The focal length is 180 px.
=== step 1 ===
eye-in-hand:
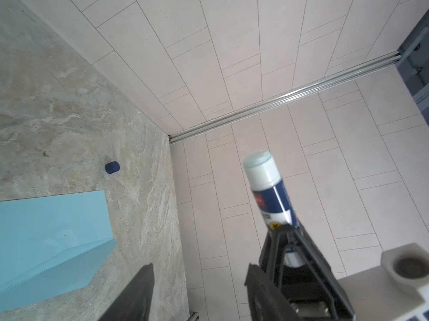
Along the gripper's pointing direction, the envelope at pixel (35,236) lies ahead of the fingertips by 15.2 cm.
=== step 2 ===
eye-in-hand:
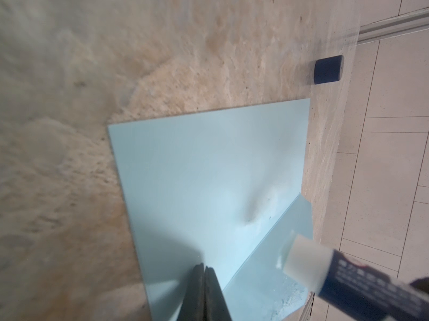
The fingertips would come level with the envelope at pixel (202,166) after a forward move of 1.8 cm.
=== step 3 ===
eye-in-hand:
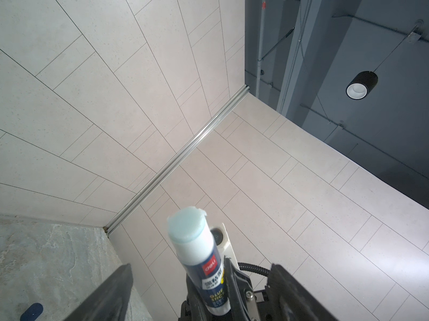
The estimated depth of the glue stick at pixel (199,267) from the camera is 10.9 cm.
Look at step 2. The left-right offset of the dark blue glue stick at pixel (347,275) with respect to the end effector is 7.1 cm right.
